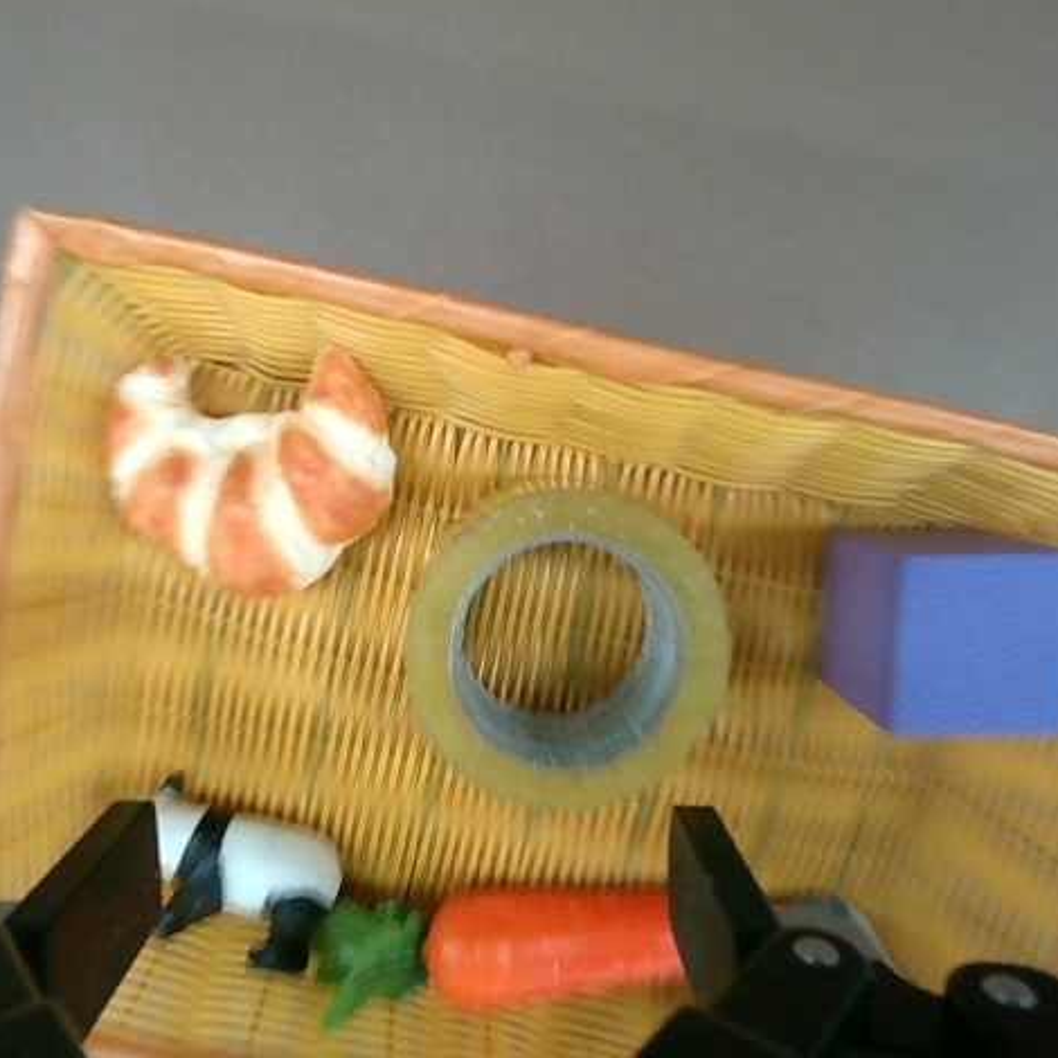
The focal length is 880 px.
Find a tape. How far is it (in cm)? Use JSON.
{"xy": [599, 755], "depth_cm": 30.9}
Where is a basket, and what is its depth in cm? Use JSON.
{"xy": [109, 674], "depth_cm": 34.3}
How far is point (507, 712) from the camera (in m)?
0.339
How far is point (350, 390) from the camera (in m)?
0.298
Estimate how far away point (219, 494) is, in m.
0.293
